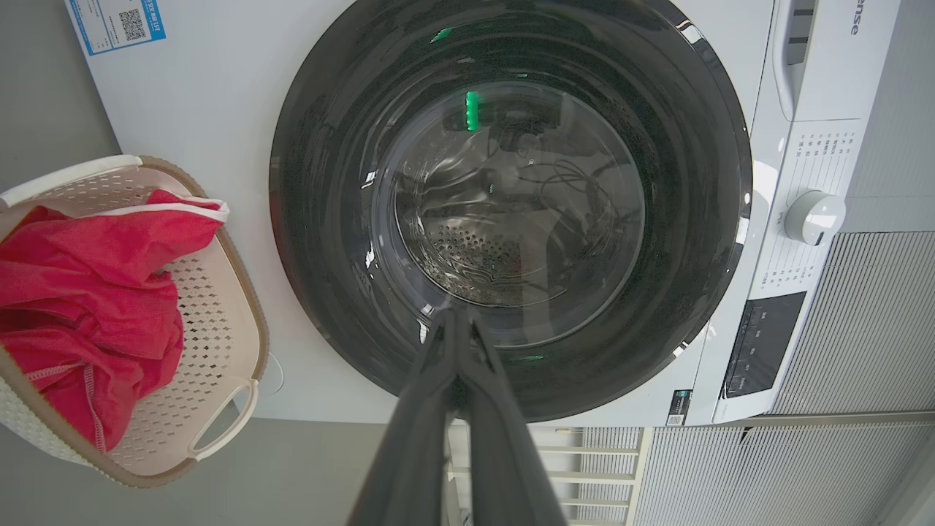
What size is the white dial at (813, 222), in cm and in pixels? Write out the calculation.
Physical size ≈ 4.9 cm
Opposite edges: (806, 243), (823, 193)
Size in the image = √((823 − 806)² + (243 − 193)²) = 53 px
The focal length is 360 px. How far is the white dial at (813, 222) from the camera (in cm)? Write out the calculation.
Depth = focal length × physical size / size in the image = 360 × 4.9 / 53 = 33.3 cm
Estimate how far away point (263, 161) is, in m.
0.360
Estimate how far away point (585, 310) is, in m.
0.391
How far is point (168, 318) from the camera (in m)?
0.338
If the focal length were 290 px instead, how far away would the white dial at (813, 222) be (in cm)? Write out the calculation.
Depth = focal length × physical size / size in the image = 290 × 4.9 / 53 = 26.8 cm
